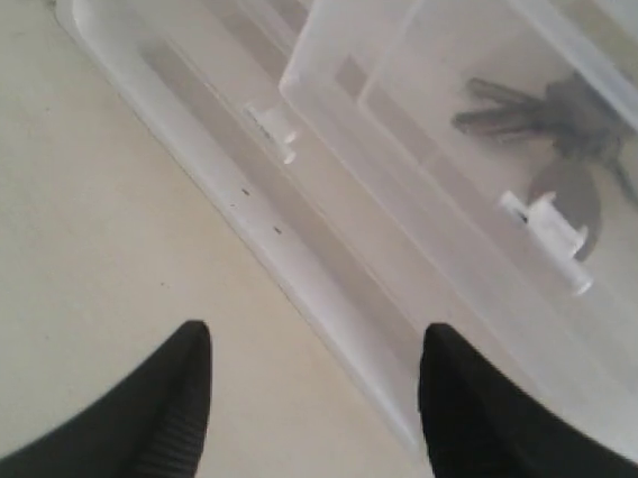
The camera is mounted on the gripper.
depth at the spot at pixel (162, 407): 3.3 inches
d(the spot at pixel (140, 419), the spot at pixel (344, 459)): 8.5 inches
the spot at pixel (23, 146) distance to camera: 11.3 inches
depth to the spot at pixel (272, 230): 12.4 inches
the spot at pixel (140, 419) depth from viewpoint: 3.1 inches
nearest pick (the spot at pixel (344, 459), the spot at pixel (175, 163)): The spot at pixel (344, 459)
depth to the spot at pixel (394, 338): 12.2 inches
